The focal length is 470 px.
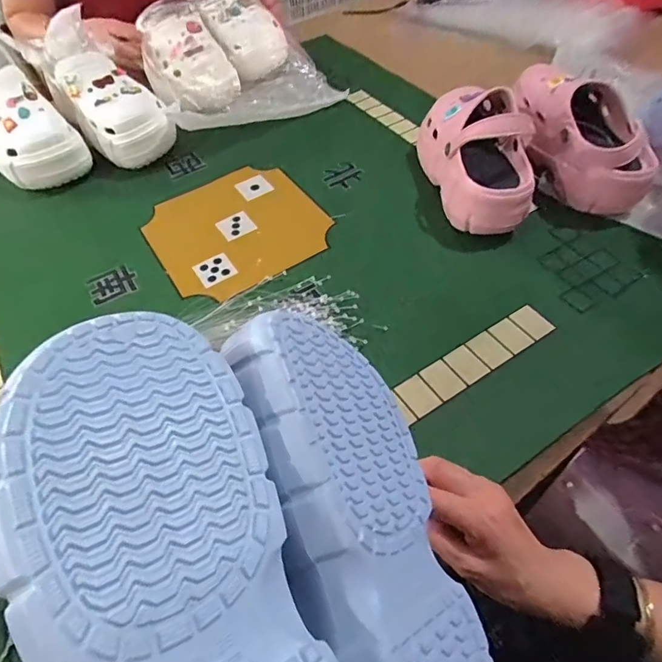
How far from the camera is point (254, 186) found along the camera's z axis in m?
0.661

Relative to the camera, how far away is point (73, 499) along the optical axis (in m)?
0.172

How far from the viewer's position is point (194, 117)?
0.683 m

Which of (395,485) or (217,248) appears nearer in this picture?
(395,485)

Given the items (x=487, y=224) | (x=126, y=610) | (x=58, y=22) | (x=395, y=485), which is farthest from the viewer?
(x=58, y=22)

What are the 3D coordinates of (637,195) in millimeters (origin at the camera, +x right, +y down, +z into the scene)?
(371, -164, 571)

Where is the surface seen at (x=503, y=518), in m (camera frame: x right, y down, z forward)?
(0.123, 0.134, 0.337)

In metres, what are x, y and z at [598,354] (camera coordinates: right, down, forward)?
(0.360, 0.031, 0.634)

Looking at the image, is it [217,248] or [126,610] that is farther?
[217,248]

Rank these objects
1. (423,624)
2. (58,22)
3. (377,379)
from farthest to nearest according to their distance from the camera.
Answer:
(58,22), (377,379), (423,624)

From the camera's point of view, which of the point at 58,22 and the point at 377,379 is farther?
the point at 58,22

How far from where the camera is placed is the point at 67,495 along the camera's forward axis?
17.2 cm

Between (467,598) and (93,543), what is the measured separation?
0.663 feet

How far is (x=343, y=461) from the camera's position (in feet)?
0.807

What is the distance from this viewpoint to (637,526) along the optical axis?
1030mm

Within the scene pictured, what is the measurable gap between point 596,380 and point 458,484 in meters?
0.433

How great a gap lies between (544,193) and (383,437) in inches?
19.94

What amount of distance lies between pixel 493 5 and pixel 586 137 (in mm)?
606

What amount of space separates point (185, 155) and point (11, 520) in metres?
0.657

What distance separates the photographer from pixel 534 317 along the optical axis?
0.507 metres

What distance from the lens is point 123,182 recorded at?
2.181ft

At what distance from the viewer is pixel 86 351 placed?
0.689ft

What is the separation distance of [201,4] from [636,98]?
27.36 inches
